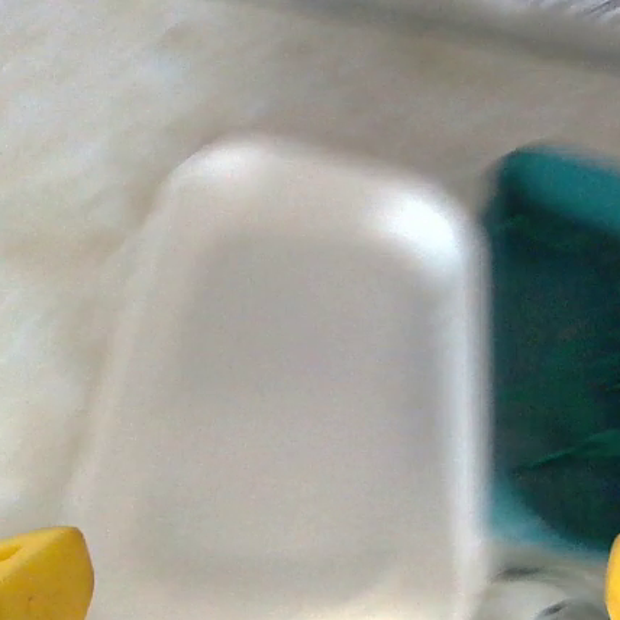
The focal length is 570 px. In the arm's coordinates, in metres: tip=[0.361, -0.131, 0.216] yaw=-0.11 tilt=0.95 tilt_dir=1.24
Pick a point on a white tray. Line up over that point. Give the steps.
White tray: at (277, 491)
Going straight down, the gripper lands at: (223, 606)
Gap right in the picture ≈ 0.022 m
Gap up in the picture ≈ 0.054 m
Picture right, in the arm's axes = (cos(yaw), sin(yaw)) = (cos(-0.11), sin(-0.11)) = (0.994, -0.110)
Picture up, in the arm's axes = (-sin(yaw), cos(yaw)) = (0.110, 0.994)
Move = gap right × picture right + gap up × picture up = 0.022 × (0.994, -0.110) + 0.054 × (0.110, 0.994) = (0.028, 0.051) m
New position = tip + move = (0.361, -0.131) + (0.028, 0.051) = (0.389, -0.080) m
Length of the move = √(0.028² + 0.051²) = 0.058 m
Lined up to begin with (within 0.02 m)? 0.058 ≥ 0.02, so no
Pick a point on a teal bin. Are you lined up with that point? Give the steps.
Teal bin: at (619, 406)
Going straight down, the gripper lands at: (223, 606)
Gap right in the picture ≈ 0.238 m
Gap up in the picture ≈ 0.121 m
Picture right, in the arm's axes = (cos(yaw), sin(yaw)) = (cos(-0.11), sin(-0.11)) = (0.994, -0.110)
Picture up, in the arm's axes = (-sin(yaw), cos(yaw)) = (0.110, 0.994)
Move = gap right × picture right + gap up × picture up = 0.238 × (0.994, -0.110) + 0.121 × (0.110, 0.994) = (0.250, 0.094) m
New position = tip + move = (0.361, -0.131) + (0.250, 0.094) = (0.611, -0.037) m
Length of the move = √(0.250² + 0.094²) = 0.267 m
Lined up (within 0.02 m)? 0.267 ≥ 0.02, so no
